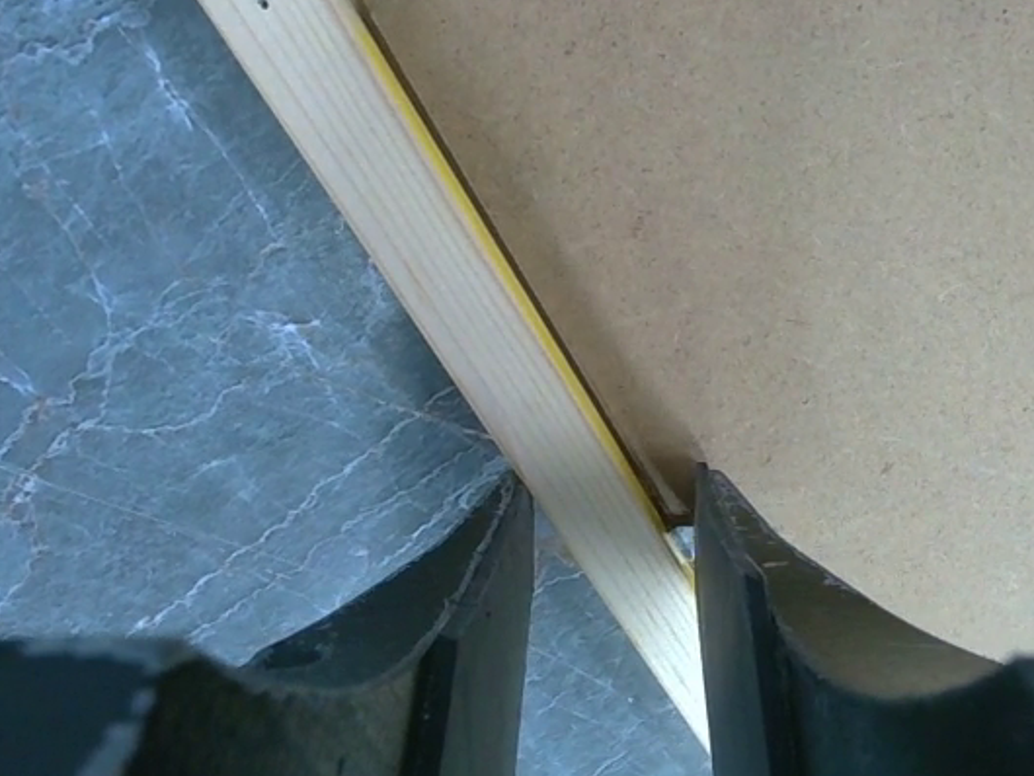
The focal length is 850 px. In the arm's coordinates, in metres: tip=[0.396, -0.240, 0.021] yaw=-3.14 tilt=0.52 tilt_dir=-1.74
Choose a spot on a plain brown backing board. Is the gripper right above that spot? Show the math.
Plain brown backing board: pixel (960, 190)
Going straight down, the gripper lands at: (614, 491)
Error right in the picture ≈ 0.057 m
Error up in the picture ≈ 0.052 m
Picture right, in the arm's axes = (cos(yaw), sin(yaw)) = (cos(-3.14), sin(-3.14)) = (-1.000, -0.002)
Picture up, in the arm's axes = (-sin(yaw), cos(yaw)) = (0.002, -1.000)
Move = error right × picture right + error up × picture up = 0.057 × (-1.000, -0.002) + 0.052 × (0.002, -1.000) = (-0.057, -0.052) m
Goal = tip + move = (0.396, -0.240) + (-0.057, -0.052) = (0.339, -0.292) m
Length of the move = √((-0.057)² + (-0.052)²) = 0.077 m
Lined up (within 0.02 m)? 0.077 ≥ 0.02, so no
